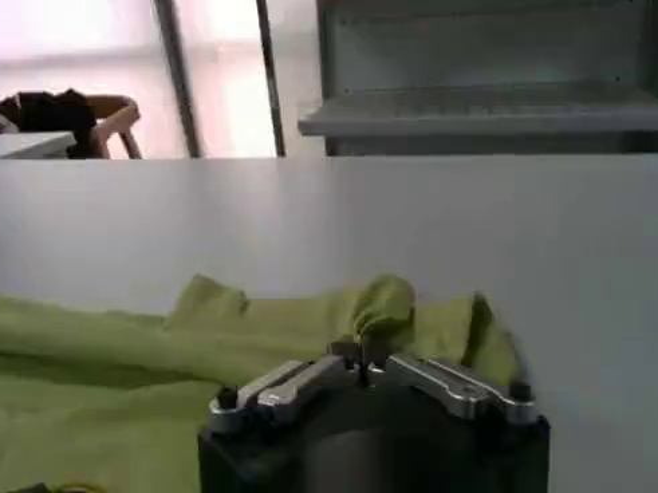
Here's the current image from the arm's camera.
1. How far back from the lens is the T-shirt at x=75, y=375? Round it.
0.25m
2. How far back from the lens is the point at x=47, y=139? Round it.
0.89m
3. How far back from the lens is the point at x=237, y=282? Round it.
0.32m
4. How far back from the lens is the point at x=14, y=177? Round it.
0.65m
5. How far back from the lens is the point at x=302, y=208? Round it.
0.44m
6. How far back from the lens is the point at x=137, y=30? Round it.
1.83m
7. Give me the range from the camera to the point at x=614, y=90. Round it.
1.16m
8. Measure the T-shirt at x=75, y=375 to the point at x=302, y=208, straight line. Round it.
0.25m
